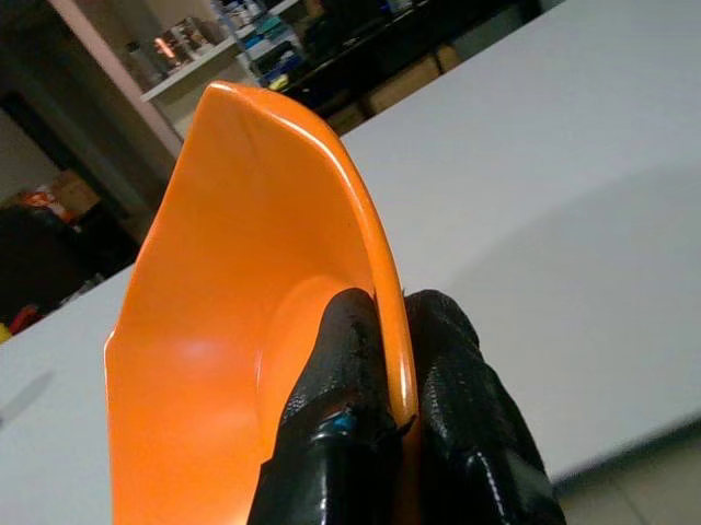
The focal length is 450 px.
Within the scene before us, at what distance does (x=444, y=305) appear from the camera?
0.265 ft

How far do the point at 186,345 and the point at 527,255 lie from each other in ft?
0.691

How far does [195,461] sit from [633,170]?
1.032 feet

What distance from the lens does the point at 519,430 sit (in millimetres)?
61

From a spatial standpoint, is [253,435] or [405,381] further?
[253,435]

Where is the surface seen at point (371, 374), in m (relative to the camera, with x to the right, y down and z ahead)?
(0.003, 0.017, 0.065)

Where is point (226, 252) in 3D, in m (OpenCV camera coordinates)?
(-0.049, -0.003, 0.175)

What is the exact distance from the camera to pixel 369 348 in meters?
0.069

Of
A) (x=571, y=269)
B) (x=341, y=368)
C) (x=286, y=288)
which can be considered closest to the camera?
(x=341, y=368)

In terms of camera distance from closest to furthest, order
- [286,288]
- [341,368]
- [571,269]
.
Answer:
[341,368] → [286,288] → [571,269]

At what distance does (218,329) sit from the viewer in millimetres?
194

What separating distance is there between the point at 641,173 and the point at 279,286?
0.259 meters

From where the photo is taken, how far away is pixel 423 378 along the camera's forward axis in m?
0.067

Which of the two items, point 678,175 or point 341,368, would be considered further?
point 678,175

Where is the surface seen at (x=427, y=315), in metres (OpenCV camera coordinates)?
(0.013, 0.010, 0.078)

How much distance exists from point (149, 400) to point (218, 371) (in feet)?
0.109

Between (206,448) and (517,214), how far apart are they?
257 mm

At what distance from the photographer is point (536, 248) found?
0.942 ft

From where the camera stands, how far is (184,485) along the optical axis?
0.593ft

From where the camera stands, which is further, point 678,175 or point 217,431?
point 678,175

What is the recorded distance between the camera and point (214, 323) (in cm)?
19.4

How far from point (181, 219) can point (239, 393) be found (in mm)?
78

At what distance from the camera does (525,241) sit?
299mm
